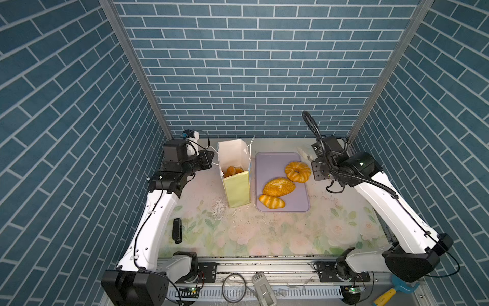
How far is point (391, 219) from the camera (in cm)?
42.2
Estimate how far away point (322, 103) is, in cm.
108.3
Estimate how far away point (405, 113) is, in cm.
83.0
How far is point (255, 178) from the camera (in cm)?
103.8
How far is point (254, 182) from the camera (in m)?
1.033
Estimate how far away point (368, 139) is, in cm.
109.6
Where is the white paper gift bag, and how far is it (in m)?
(232, 153), 0.886 m
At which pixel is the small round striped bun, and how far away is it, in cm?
(233, 170), 98.2 cm
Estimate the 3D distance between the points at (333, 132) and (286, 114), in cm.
37.3
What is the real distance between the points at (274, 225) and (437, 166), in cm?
67.2
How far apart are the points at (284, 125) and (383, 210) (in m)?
0.841
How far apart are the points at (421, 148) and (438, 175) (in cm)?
12.5
